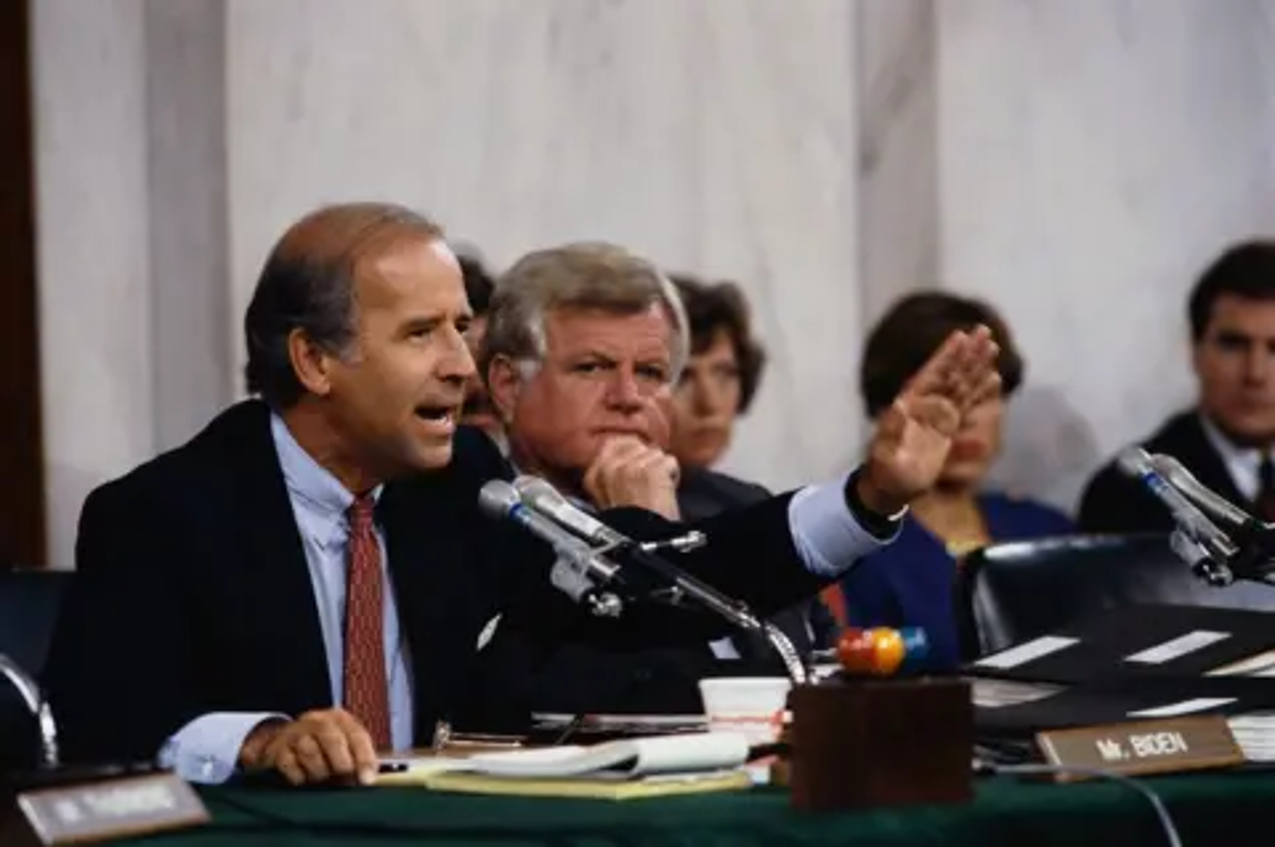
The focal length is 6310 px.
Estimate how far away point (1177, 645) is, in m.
6.918
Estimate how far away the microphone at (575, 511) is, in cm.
630.9
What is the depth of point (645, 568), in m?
6.289
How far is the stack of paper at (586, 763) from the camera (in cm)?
582.8
